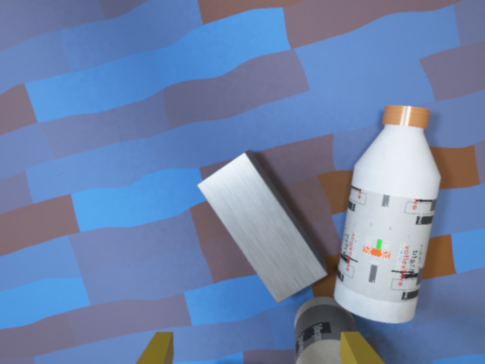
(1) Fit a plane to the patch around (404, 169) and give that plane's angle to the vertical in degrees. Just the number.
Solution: 61
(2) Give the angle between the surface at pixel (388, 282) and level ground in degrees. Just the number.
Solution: 1
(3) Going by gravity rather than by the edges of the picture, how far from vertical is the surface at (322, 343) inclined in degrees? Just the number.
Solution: 0
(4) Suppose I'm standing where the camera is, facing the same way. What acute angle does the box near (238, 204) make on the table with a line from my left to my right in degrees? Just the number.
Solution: 56
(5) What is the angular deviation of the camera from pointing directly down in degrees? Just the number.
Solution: 11
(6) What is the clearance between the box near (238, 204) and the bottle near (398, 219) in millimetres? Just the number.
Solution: 8
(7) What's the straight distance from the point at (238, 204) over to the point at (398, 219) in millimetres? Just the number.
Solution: 113
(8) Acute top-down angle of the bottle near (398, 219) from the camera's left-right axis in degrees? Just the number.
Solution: 83
